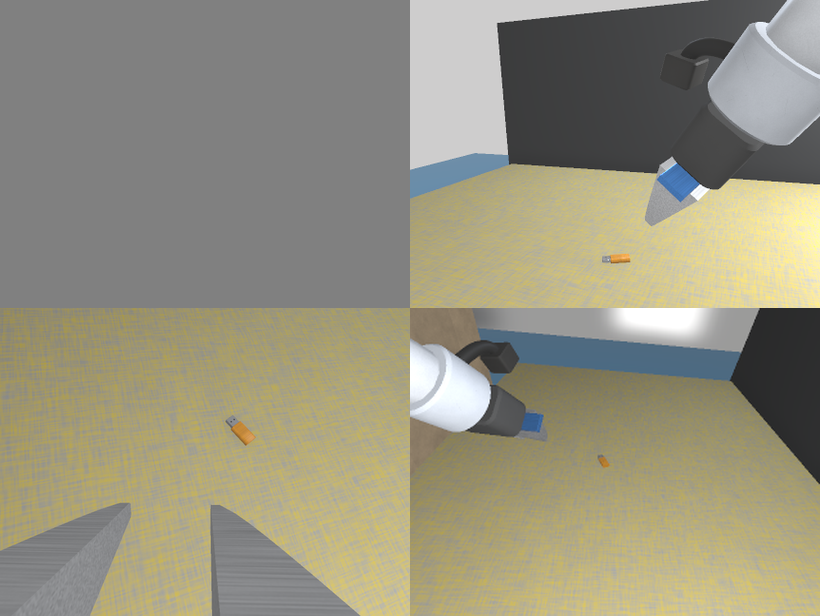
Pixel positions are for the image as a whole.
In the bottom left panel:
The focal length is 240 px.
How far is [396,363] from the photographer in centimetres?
40.3

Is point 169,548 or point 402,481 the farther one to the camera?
point 402,481

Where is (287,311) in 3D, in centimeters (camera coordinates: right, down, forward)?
(13.7, -25.0, 39.8)

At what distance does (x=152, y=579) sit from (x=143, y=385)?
0.216 meters

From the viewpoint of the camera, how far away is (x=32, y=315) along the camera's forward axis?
30.0cm

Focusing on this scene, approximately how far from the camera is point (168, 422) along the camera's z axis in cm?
28.2

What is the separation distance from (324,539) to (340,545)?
20 mm

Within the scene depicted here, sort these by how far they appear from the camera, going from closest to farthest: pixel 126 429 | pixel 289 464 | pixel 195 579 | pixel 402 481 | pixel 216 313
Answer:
pixel 195 579
pixel 126 429
pixel 289 464
pixel 402 481
pixel 216 313

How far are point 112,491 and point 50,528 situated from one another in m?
0.062

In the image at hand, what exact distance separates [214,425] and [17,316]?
0.912 feet

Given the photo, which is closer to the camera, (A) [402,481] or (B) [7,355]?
(B) [7,355]

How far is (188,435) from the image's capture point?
28.1 centimetres

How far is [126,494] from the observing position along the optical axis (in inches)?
9.56

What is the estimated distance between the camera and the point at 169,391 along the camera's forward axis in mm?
297

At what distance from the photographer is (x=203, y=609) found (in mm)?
219

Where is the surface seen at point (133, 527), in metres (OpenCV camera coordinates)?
(-0.069, 0.063, 0.233)

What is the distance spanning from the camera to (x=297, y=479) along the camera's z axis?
0.939 feet
